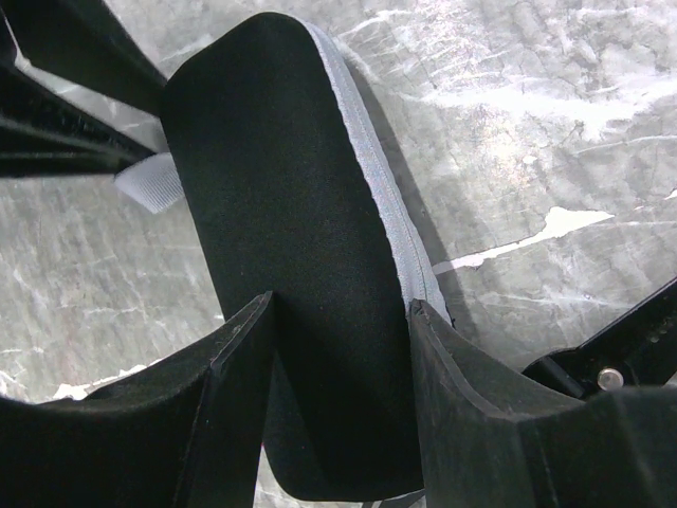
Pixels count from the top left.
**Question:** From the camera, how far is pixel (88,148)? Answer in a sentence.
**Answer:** The distance between the lens and pixel (88,148) is 195 mm.

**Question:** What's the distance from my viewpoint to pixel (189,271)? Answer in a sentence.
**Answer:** Pixel (189,271) is at a depth of 244 mm.

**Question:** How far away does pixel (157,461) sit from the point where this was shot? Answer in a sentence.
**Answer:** Seen from the camera, pixel (157,461) lies at a depth of 64 mm.

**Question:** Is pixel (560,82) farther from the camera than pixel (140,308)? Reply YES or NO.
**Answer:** NO.

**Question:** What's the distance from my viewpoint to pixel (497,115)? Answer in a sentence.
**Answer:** The range from the camera to pixel (497,115) is 171 mm.

